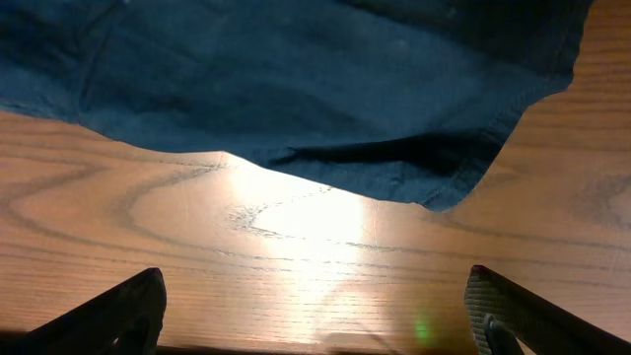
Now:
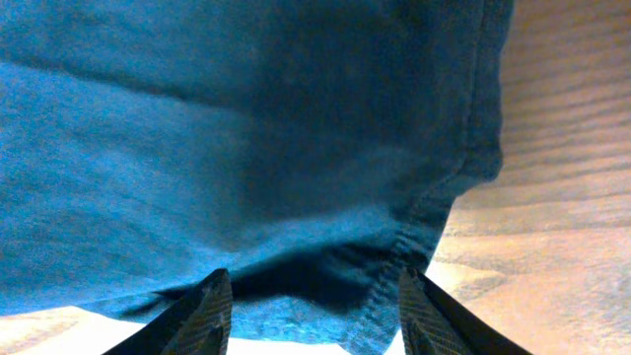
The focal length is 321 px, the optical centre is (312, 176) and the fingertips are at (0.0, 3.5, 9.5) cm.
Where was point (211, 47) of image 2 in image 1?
out of view
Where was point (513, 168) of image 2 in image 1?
[546, 101]
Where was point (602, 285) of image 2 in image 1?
[575, 186]
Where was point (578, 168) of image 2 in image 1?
[587, 107]
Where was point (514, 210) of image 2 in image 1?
[537, 130]
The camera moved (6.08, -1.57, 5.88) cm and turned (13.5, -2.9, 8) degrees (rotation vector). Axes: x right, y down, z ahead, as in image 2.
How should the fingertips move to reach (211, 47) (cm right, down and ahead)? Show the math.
In image 1: out of view, so can't triangulate
Depth ≈ 11.8 cm
Right of the camera = (x - centre x) × depth / focal length = (211 - 312) × 11.8 / 321 = -3.7 cm
Down from the camera = (y - centre y) × depth / focal length = (47 - 176) × 11.8 / 321 = -4.7 cm
From the fingertips = (right, down, depth) - fingertips = (-3.7, -4.7, 11.8) - (0.0, 3.5, 9.5) = (-3.7, -8.2, 2.3) cm
Between the fingers? no
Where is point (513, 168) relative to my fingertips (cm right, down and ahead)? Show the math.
In image 1: (546, 101)
Lens distortion: small
With the camera's turn undone = (546, 101) rotated by (-13.5, 2.9, -8) degrees = (554, 144)
Disparity in x = 554 - 513 = 41 px
Pixels from centre = 554 - 312 = 242 px
Depth = (focal length × move right - pixels from centre × move ahead) / disparity = (321 × 6.08 - 242 × 5.88) / 41 = (1951.68 - 1422.96) / 41 = 528.72 / 41 = 12.9 cm
Right of the camera = (x - centre x) × depth / focal length = (513 - 312) × 12.9 / 321 = 8.1 cm
Down from the camera = (y - centre y) × depth / focal length = (168 - 176) × 12.9 / 321 = -0.3 cm
From the fingertips = (right, down, depth) - fingertips = (8.1, -0.3, 12.9) - (0.0, 3.5, 9.5) = (8.1, -3.8, 3.4) cm
Between the fingers? no
